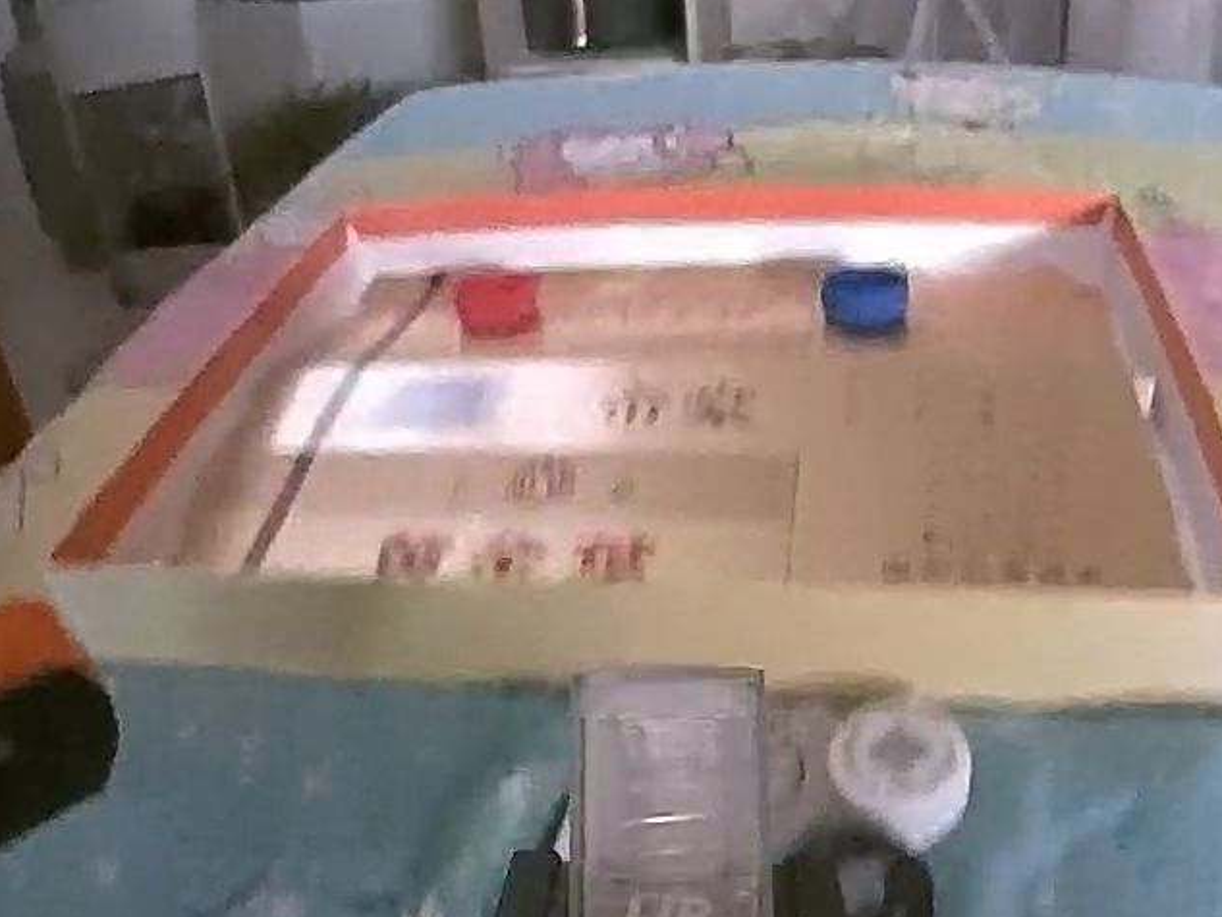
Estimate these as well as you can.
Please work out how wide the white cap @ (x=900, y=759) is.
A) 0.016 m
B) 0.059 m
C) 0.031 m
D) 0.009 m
C
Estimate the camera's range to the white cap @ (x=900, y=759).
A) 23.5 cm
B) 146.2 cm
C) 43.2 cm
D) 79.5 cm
A
